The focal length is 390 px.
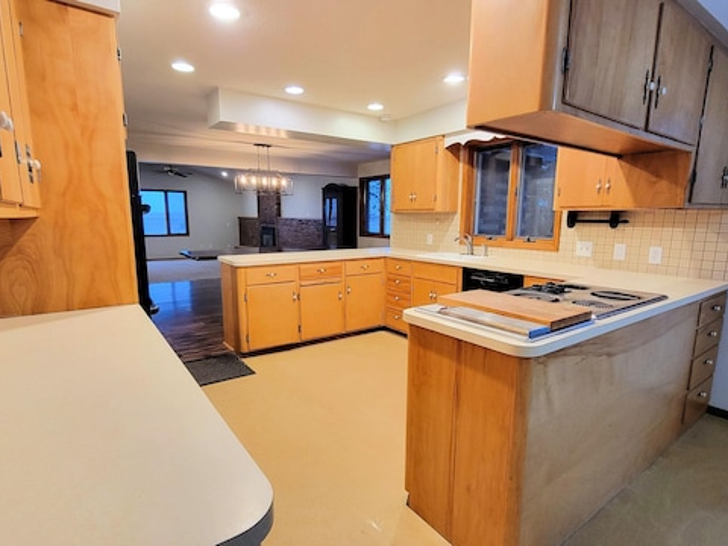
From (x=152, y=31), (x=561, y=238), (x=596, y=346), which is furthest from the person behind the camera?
(x=561, y=238)

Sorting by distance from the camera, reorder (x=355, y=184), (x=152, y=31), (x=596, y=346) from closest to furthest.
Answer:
(x=596, y=346), (x=152, y=31), (x=355, y=184)

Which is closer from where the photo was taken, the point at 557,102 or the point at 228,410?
the point at 557,102

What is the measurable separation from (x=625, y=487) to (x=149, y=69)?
4.01 m

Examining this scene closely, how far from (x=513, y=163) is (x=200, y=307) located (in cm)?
442

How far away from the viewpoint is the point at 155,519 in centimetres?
51

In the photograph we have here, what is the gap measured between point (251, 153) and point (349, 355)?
4186 millimetres

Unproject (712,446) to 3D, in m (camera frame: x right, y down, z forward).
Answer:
(2.01, 1.00, 2.28)

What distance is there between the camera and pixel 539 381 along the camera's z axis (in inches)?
52.4

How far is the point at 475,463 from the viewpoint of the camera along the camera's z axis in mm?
1455

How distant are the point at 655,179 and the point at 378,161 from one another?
16.0ft

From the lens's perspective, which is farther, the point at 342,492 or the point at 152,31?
the point at 152,31

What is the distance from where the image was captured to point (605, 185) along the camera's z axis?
2474 millimetres

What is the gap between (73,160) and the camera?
1537 mm

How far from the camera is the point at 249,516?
1.72 ft

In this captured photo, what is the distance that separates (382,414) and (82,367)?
6.28 feet

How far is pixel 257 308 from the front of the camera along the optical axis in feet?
11.7

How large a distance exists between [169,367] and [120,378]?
111mm

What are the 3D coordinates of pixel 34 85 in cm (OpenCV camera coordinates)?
(-122, -69, 144)

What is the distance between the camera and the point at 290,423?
2.47 metres

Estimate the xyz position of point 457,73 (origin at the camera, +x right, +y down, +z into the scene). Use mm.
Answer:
(718, -1541, 3035)

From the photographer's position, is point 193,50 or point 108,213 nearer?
point 108,213

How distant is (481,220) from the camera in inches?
162
